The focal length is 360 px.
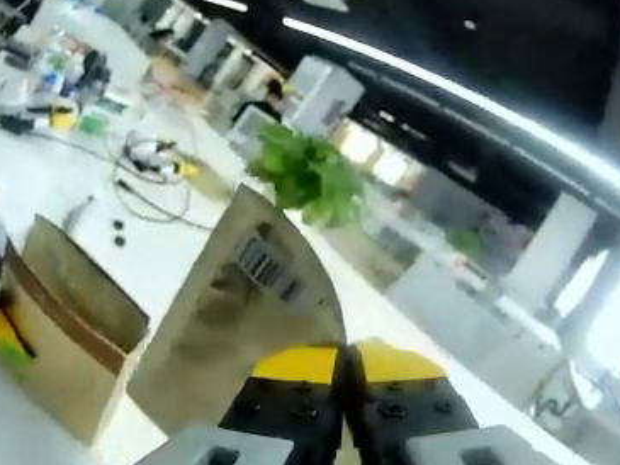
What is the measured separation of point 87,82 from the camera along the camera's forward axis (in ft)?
2.614

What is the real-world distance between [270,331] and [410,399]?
0.196 feet

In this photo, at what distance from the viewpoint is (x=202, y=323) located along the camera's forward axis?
0.453 ft

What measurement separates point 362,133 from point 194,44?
10.580 ft

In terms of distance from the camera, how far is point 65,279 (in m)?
0.217

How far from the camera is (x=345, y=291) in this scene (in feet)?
3.369

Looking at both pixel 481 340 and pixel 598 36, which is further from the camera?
pixel 598 36

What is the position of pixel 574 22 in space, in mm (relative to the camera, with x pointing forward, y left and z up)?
(1728, -1893, 1444)

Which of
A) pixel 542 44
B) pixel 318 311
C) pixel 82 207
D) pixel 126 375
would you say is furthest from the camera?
pixel 542 44

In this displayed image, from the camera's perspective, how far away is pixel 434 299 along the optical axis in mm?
1170

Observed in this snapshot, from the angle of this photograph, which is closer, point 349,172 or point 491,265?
point 349,172

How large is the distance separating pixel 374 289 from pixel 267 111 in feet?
8.725

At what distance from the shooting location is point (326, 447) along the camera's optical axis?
69 millimetres

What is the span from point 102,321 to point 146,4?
6244 mm

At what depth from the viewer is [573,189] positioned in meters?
4.455

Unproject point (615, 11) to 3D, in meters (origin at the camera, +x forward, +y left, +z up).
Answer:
(1.326, -1.939, 1.338)

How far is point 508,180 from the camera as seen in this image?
5.013 meters

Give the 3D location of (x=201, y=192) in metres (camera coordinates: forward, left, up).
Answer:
(0.971, 0.304, 0.105)

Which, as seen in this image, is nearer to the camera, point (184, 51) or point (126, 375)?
point (126, 375)

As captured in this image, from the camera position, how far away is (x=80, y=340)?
0.642 feet

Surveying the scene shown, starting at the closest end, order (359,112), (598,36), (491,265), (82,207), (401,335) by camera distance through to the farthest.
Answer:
1. (82,207)
2. (401,335)
3. (598,36)
4. (491,265)
5. (359,112)

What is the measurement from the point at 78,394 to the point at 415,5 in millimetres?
3813

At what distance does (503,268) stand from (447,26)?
3.649 meters
